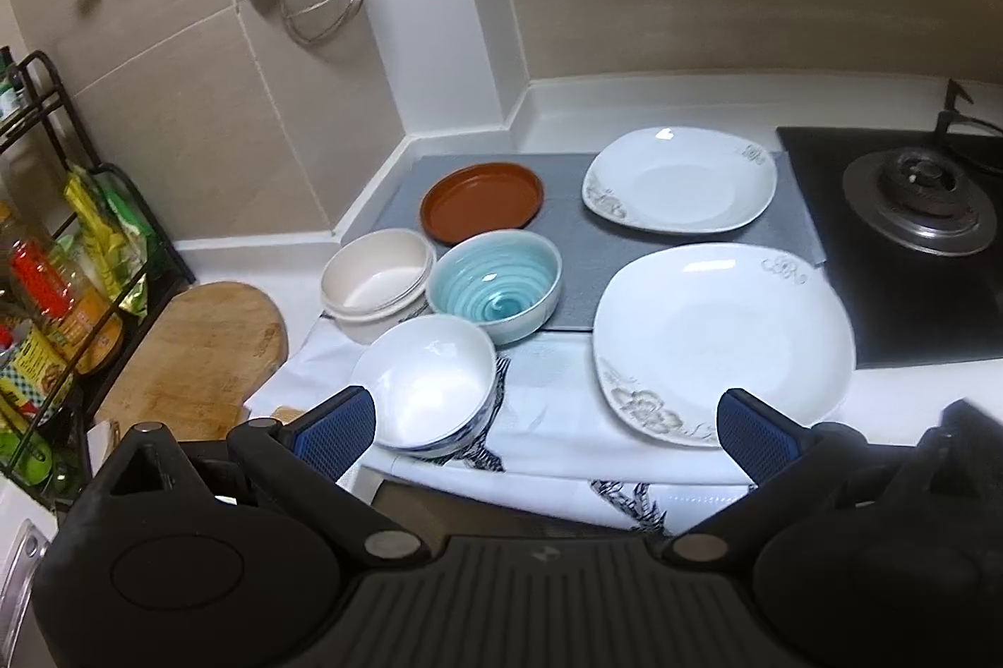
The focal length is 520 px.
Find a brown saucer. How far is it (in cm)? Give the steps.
Location: (476, 199)
Edges: (420, 216), (542, 185)
Apparent span = sqrt((542 - 420)^2 + (216 - 185)^2) = 126 px
Real span: about 15.2 cm
Distance = focal length * real span / apparent span = 520 * 15.2 / 126 = 62.7 cm
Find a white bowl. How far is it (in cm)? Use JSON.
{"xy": [429, 372], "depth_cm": 40.9}
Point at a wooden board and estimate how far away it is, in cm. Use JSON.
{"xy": [217, 343], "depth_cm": 50.8}
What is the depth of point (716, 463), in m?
0.337
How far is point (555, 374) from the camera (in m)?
0.425
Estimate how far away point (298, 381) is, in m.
0.452
